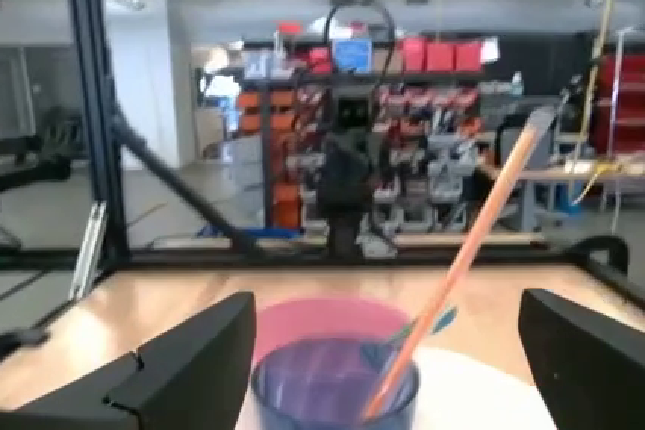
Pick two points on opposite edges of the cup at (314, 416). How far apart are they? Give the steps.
Actual size ≈ 7.4 cm
Opposite edges: (259, 416), (412, 416)
Apparent size = 412 − 259 = 153 px
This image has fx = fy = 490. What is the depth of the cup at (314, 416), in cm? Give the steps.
Distance from the camera = focal length × actual size / apparent size = 490 × 7.4 / 153 = 23.7 cm
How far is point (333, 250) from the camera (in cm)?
77.7
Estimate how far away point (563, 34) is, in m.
4.66
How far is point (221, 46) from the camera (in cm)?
492.0
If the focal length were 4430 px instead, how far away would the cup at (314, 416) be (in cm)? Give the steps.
Distance from the camera = focal length × actual size / apparent size = 4430 × 7.4 / 153 = 214.3 cm
